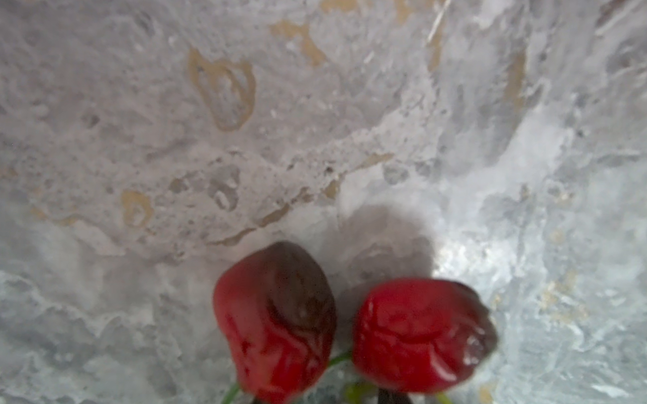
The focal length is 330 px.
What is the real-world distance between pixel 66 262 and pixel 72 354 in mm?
26

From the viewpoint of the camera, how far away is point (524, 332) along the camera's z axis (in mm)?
95

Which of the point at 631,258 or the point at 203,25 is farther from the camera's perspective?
the point at 631,258

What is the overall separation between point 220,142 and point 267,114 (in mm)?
12

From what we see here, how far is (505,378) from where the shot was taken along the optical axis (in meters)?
0.099

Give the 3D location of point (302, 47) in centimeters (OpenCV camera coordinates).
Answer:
(-0.4, -3.0, 7.0)

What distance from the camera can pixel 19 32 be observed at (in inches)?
2.66

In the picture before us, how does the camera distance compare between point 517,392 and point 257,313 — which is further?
point 517,392

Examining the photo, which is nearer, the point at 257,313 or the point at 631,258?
the point at 257,313

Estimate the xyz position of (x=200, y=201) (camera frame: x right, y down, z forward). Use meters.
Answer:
(-0.029, 0.000, 0.079)

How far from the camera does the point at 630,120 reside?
0.078 meters

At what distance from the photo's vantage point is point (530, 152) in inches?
3.12

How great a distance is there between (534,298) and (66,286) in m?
0.122

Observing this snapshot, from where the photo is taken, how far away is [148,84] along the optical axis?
0.071 meters

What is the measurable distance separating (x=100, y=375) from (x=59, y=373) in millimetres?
10

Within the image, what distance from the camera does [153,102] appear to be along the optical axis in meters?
0.072

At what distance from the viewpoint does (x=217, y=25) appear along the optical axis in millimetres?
69

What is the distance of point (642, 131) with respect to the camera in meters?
0.079

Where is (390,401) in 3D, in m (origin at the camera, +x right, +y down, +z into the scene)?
(0.016, 0.045, 0.081)

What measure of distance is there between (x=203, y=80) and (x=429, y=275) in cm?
7.0

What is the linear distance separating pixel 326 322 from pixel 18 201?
0.074 meters
